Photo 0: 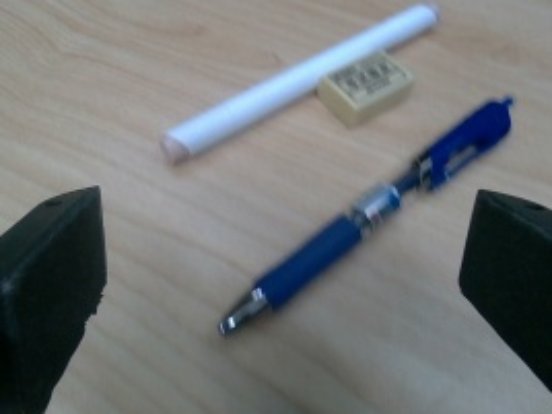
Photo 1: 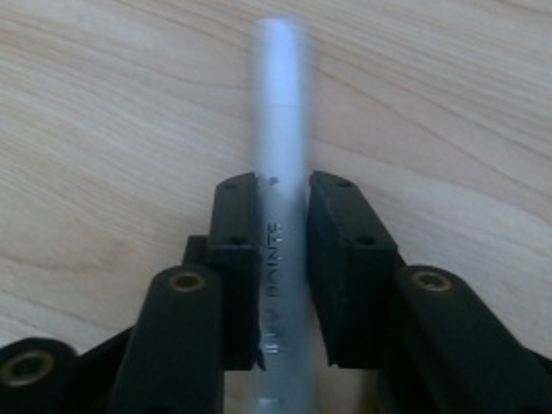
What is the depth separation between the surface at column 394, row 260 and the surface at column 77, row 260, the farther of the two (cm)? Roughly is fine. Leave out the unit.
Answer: 3
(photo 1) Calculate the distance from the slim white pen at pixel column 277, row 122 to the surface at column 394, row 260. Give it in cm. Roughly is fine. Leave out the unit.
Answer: 4
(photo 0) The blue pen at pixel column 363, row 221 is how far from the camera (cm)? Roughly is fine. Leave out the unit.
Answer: 15
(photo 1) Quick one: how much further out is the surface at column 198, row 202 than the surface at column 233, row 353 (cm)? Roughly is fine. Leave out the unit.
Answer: 4
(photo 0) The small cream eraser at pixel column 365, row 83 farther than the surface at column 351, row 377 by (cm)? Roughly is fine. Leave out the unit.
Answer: 5
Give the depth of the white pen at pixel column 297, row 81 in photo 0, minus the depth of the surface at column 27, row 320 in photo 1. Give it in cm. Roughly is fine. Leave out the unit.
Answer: 8
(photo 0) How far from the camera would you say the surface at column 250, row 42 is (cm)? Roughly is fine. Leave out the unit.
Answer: 21
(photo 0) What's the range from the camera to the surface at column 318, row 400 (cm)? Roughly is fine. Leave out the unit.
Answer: 13
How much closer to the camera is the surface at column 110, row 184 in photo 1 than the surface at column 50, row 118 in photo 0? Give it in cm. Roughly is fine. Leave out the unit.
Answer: 6
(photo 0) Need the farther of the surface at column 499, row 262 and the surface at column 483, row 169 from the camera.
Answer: surface at column 483, row 169
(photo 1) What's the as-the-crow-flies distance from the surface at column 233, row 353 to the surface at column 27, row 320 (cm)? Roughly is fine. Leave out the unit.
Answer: 6
